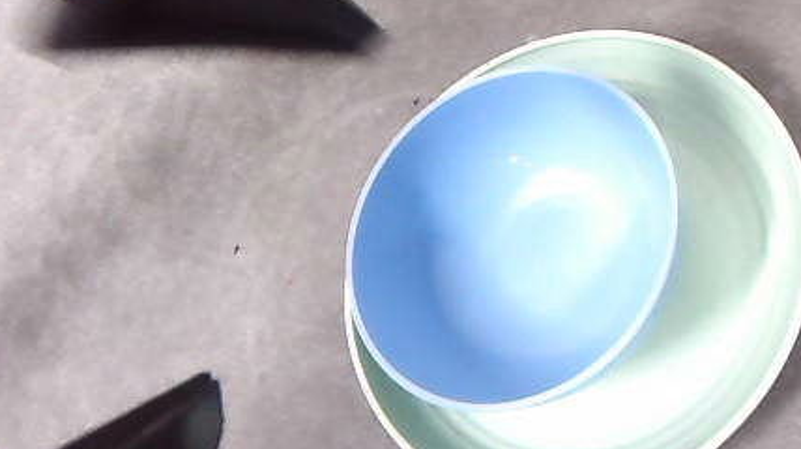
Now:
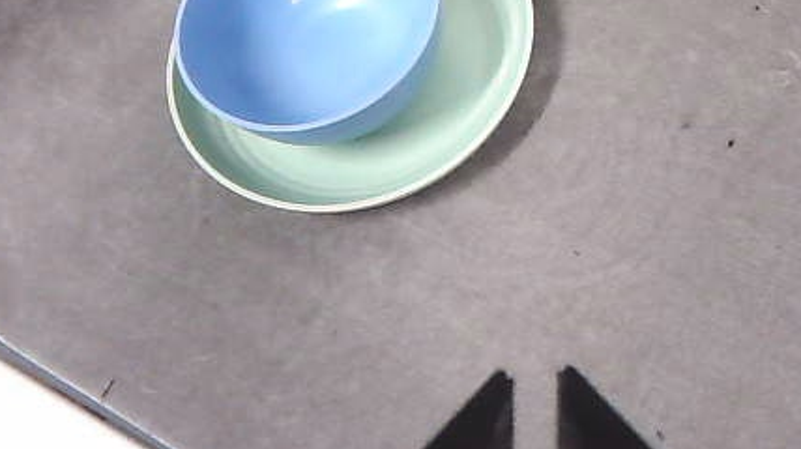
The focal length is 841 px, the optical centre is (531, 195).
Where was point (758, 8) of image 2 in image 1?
out of view
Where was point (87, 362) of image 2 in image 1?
out of view
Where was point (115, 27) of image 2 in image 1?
[167, 174]
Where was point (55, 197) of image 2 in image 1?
[125, 368]
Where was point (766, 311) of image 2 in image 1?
out of view
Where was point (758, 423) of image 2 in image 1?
out of view
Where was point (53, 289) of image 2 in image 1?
out of view
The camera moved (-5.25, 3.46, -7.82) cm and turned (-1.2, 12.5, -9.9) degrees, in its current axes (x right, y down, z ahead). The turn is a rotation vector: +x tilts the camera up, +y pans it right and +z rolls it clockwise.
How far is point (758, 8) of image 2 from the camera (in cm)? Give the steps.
Match in image 1: out of view, so can't triangulate
Depth: about 45.1 cm
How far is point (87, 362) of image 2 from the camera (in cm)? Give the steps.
Match in image 1: out of view, so can't triangulate
Depth: about 42.3 cm
